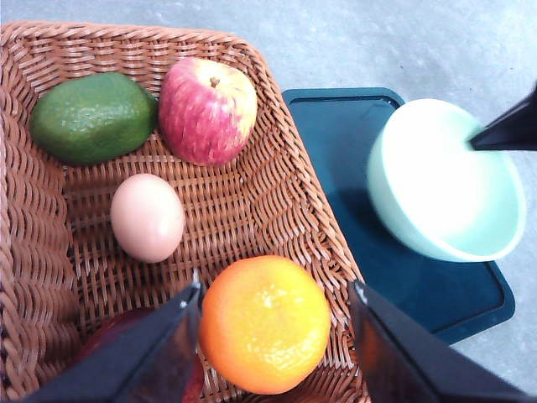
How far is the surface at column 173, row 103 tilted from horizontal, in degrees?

63

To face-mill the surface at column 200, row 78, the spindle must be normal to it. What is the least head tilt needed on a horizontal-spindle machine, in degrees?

78

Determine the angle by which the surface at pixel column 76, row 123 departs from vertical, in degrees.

53

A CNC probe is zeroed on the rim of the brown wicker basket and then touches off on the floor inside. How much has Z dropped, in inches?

2.1

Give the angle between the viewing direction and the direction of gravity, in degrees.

34

